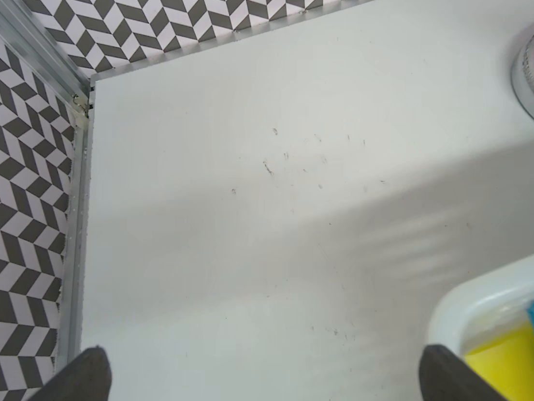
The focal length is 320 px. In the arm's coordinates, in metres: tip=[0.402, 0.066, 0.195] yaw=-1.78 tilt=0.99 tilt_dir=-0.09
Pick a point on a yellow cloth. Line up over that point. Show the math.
Yellow cloth: at (508, 362)
Where the gripper would land: (279, 350)
Error right in the picture ≈ 0.160 m
Error up in the picture ≈ -0.008 m
Picture right, in the arm's axes = (cos(yaw), sin(yaw)) = (cos(-1.78), sin(-1.78)) = (-0.208, -0.978)
Picture up, in the arm's axes = (-sin(yaw), cos(yaw)) = (0.978, -0.208)
Move = error right × picture right + error up × picture up = 0.160 × (-0.208, -0.978) + (-0.008) × (0.978, -0.208) = (-0.041, -0.155) m
Goal = tip + move = (0.402, 0.066) + (-0.041, -0.155) = (0.361, -0.089) m
Length of the move = √((-0.041)² + (-0.155)²) = 0.160 m
Already lined up (within 0.02 m)? 0.160 ≥ 0.02, so no
